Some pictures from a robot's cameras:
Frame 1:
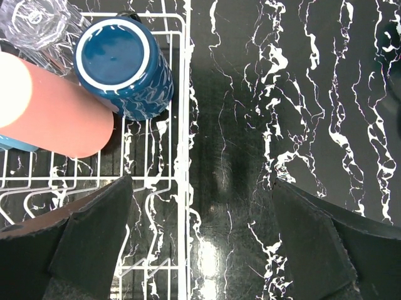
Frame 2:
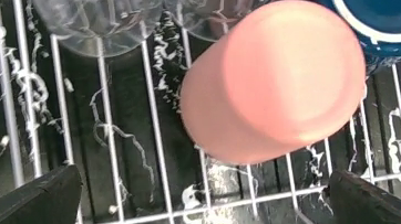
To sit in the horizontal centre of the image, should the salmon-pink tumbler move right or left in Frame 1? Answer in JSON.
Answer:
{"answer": "right"}
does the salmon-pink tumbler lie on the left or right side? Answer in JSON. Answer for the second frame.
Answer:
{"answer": "right"}
